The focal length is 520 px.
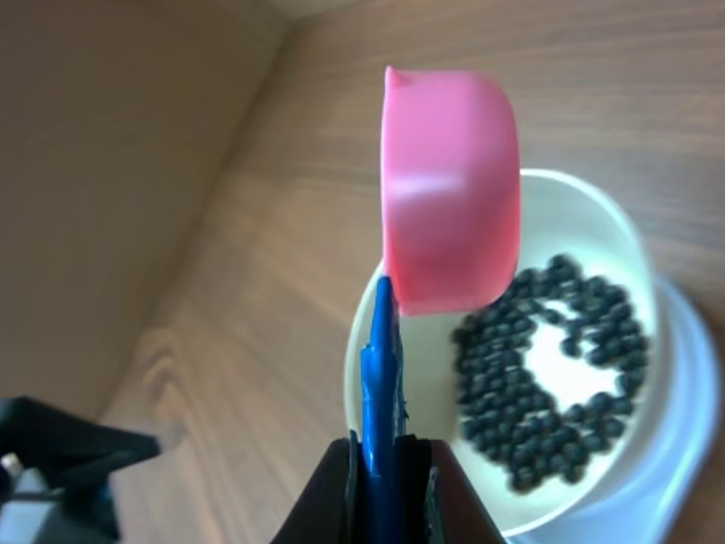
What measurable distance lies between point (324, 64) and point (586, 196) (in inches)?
23.62

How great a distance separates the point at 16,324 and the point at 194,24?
1.781 feet

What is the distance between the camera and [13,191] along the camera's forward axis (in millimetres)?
784

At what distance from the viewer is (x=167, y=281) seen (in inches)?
36.26

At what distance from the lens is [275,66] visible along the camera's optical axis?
0.90m

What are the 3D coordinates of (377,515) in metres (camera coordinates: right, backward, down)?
(0.002, -0.075, 0.035)

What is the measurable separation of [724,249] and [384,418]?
0.836ft

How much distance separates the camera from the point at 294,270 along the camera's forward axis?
1.943ft

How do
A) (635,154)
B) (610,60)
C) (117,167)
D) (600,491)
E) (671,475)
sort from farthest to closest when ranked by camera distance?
1. (117,167)
2. (610,60)
3. (635,154)
4. (671,475)
5. (600,491)

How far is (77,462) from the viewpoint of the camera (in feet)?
0.99

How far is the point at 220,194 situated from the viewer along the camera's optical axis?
87.5 cm

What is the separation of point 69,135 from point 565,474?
827 millimetres

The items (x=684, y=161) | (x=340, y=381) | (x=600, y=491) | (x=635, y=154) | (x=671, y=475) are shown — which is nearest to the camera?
(x=600, y=491)

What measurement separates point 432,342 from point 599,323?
0.324 feet

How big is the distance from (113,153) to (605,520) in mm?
836

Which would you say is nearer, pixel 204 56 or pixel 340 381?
pixel 340 381

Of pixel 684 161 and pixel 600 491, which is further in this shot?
pixel 684 161

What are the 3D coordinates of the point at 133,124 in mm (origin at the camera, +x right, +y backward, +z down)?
(-356, -833, -231)

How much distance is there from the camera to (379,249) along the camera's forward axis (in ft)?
1.62

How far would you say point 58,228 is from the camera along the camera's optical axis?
82.4 centimetres

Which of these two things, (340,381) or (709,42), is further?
(340,381)

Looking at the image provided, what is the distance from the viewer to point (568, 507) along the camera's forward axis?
0.17 metres

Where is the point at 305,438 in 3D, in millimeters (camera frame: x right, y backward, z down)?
(-50, -469, 150)
